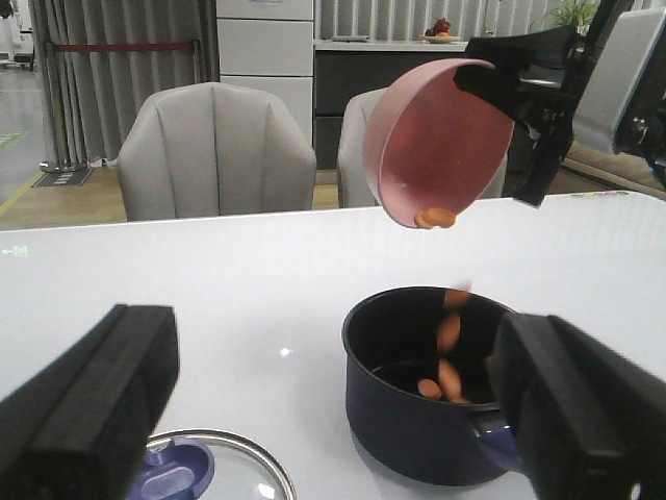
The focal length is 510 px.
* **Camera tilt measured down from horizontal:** 25 deg
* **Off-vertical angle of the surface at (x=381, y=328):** 1 deg
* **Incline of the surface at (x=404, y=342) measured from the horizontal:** 88 deg
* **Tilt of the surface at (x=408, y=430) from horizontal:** 84 deg
